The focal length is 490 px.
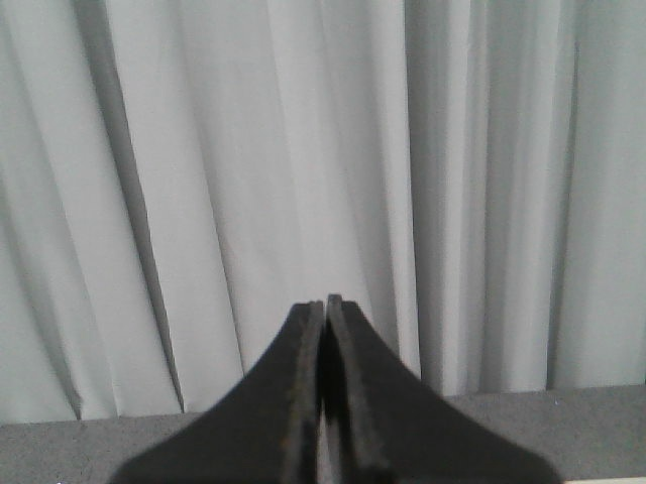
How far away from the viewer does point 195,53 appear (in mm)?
577

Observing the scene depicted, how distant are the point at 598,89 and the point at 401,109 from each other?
256 mm

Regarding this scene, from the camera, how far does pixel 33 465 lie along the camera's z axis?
0.594 meters

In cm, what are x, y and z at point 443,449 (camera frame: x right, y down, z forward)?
(1.5, 2.8, 6.0)

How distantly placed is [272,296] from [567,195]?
0.414m

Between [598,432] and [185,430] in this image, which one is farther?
[598,432]

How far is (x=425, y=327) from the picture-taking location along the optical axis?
27.68 inches

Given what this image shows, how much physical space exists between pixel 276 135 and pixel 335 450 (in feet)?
1.758

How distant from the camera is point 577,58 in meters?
0.613

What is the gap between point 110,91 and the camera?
1.917 feet

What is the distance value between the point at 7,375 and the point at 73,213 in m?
0.253

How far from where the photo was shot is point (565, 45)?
22.66 inches

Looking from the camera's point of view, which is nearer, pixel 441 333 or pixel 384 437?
pixel 384 437

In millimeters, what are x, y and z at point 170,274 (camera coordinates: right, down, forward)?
(-188, 67, 606)

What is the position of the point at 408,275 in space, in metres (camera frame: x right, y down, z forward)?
(0.109, 0.073, 0.640)

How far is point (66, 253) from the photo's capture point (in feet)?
2.043

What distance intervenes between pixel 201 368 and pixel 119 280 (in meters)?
0.155

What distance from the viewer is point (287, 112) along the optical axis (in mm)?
573

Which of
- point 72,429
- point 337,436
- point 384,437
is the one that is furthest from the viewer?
point 72,429

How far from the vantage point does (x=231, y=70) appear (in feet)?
1.926

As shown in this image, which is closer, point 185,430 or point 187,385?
point 185,430

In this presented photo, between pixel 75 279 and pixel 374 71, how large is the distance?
0.455 m

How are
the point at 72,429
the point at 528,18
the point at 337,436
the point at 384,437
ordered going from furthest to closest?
the point at 72,429, the point at 528,18, the point at 337,436, the point at 384,437
